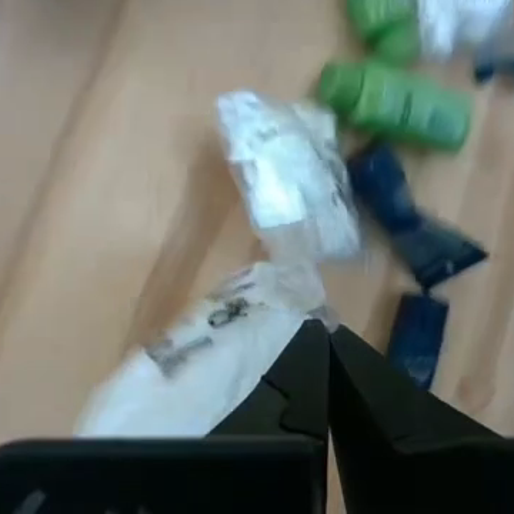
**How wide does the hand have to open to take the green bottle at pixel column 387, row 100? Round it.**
4 cm or so.

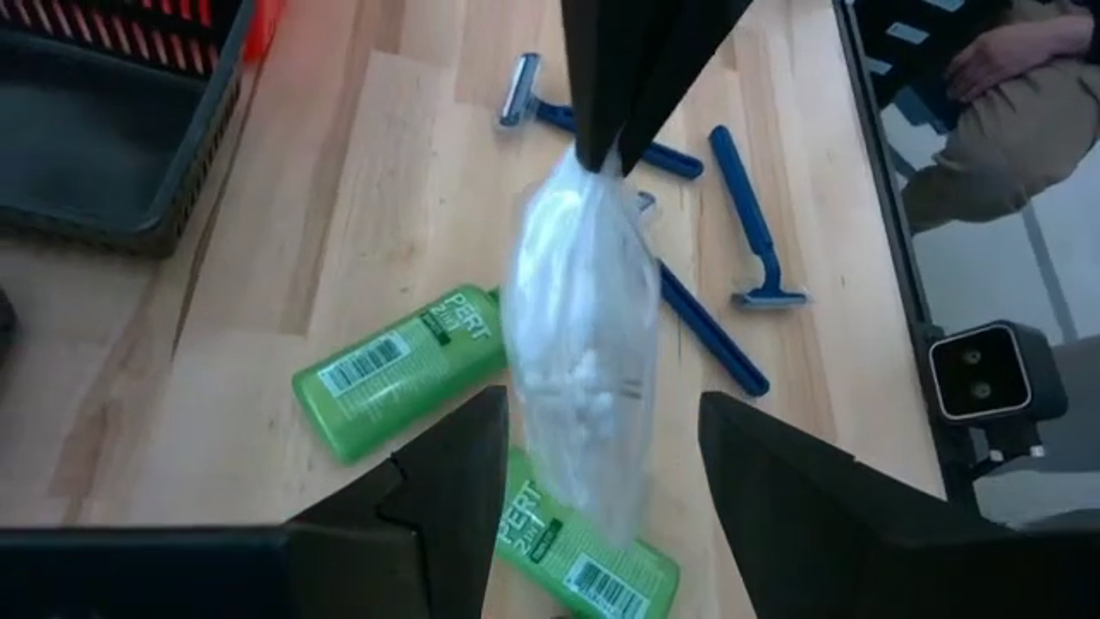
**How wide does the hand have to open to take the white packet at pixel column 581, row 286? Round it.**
3 cm or so.

